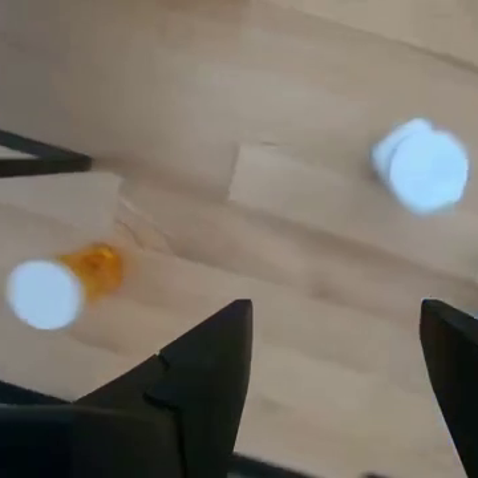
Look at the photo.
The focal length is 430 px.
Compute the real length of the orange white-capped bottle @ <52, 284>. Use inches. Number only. 3.0
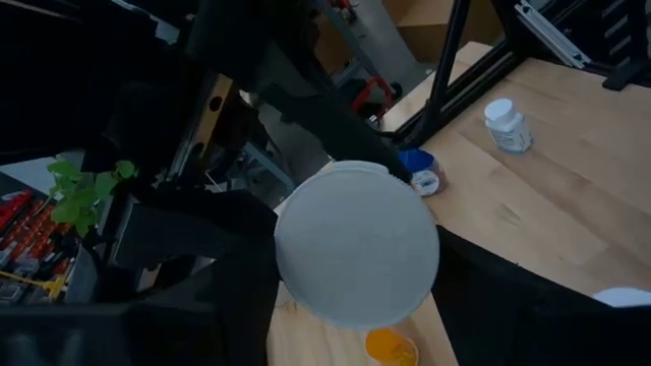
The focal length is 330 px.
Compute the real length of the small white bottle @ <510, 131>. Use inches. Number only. 3.7
